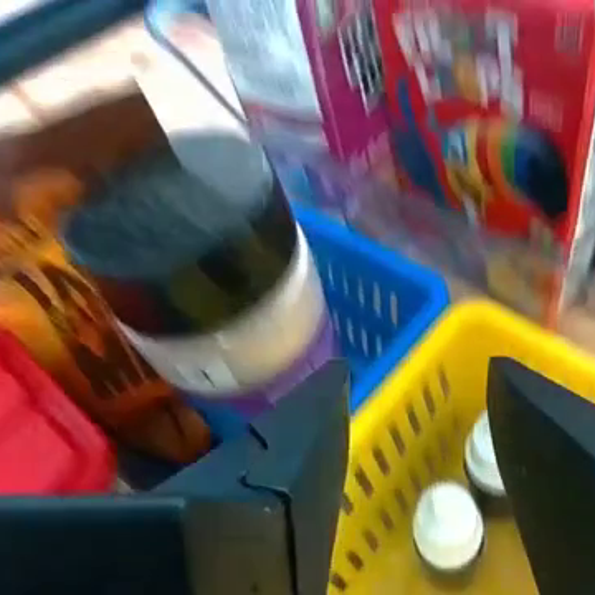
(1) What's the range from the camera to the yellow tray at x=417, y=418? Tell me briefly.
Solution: It's roughly 15 centimeters from the lens.
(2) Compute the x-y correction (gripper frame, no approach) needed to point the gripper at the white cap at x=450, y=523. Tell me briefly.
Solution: Move the gripper 1 centimeter right and 4 centimeters down.
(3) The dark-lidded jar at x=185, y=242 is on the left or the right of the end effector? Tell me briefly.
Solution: That's left.
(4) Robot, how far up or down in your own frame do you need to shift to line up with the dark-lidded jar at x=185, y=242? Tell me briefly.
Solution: Jog 3 centimeters up.
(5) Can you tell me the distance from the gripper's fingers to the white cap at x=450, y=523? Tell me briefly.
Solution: About 4 centimeters straight-line.
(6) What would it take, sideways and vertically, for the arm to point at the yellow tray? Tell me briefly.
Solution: Adjust 0 centimeters left and 3 centimeters down.
